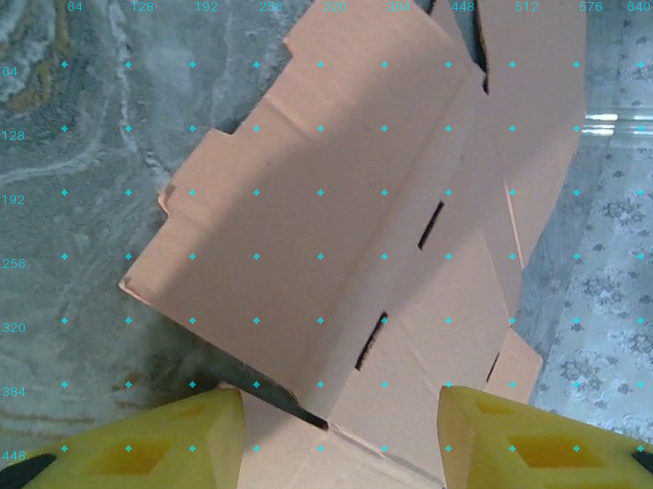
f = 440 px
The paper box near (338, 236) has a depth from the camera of 4.6 inches.
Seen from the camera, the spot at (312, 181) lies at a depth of 4.2 inches.
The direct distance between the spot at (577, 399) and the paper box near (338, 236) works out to 21.8 inches.
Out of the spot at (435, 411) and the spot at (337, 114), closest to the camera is the spot at (337, 114).
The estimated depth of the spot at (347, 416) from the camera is 5.3 inches.
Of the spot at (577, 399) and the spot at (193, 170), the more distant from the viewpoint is the spot at (577, 399).
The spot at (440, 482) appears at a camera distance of 8.8 inches.
